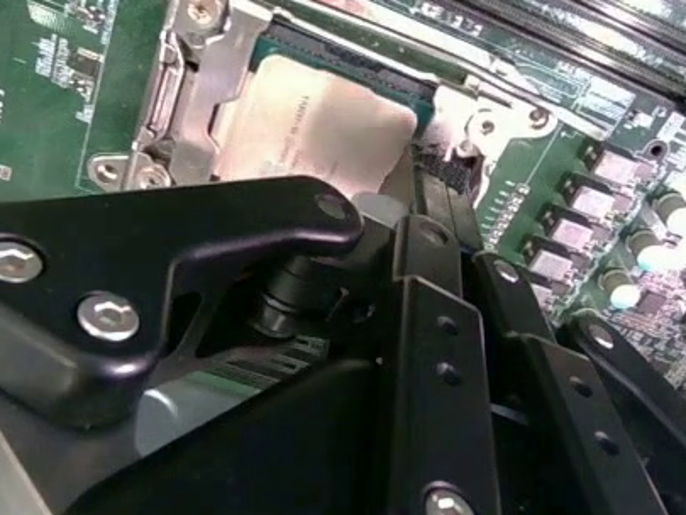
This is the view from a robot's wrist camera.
Operator: What is the distance between pixel x=160, y=104 and pixel x=337, y=329, measured point to point (cm)?
Robot: 8.0 cm
Operator: What is the distance between the camera and pixel x=175, y=29 (cm)?
Robot: 14.8 cm
Operator: Pixel x=92, y=309 vs pixel x=473, y=271, which is nearer the lens?
Robot: pixel x=92, y=309
Operator: Pixel x=337, y=329 closer than pixel x=160, y=104?
Robot: yes
Operator: I need to know if pixel x=680, y=324 is closer than 9 cm to the camera.
Robot: no
Operator: Estimate the camera's range to pixel x=83, y=278. Give it in cm.
Robot: 7.9 cm
Operator: Report the point-to-point distance between pixel x=92, y=309 and pixel x=473, y=271. Give it in cm.
Robot: 7.2 cm
Operator: How far are pixel x=680, y=324 and pixel x=83, y=278 from each other (cm)?
Robot: 17.4 cm
